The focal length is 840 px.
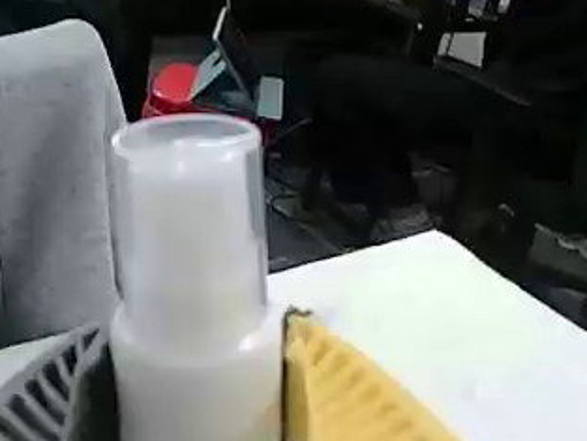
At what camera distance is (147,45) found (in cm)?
250.3

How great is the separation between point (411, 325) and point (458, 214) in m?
1.211

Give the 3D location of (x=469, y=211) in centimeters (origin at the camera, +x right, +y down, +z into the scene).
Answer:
(37.7, -2.2, 186.3)

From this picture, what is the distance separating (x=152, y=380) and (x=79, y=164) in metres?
0.480

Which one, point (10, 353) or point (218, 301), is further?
point (10, 353)

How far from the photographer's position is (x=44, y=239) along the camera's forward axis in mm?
585

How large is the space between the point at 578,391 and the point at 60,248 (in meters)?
0.405

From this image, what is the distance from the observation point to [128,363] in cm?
11.4

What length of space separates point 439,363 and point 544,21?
1065 millimetres

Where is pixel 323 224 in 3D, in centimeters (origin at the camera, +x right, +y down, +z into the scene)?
(7.3, 0.9, 207.9)

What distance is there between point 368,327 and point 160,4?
1.993m

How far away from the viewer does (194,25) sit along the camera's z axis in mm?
2518

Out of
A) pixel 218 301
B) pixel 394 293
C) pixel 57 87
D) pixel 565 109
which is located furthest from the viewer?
pixel 565 109

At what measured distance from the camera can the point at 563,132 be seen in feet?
5.469

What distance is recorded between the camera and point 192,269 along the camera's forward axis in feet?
0.355

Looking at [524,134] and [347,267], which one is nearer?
[347,267]

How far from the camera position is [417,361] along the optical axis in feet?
2.202

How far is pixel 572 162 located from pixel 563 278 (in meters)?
0.395

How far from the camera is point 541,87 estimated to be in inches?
64.15

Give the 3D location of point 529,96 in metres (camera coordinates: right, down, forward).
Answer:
(0.448, -0.237, 1.647)

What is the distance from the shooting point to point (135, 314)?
11.2 centimetres

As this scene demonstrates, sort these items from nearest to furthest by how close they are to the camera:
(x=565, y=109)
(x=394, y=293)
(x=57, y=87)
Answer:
(x=57, y=87) → (x=394, y=293) → (x=565, y=109)

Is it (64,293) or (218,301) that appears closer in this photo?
(218,301)
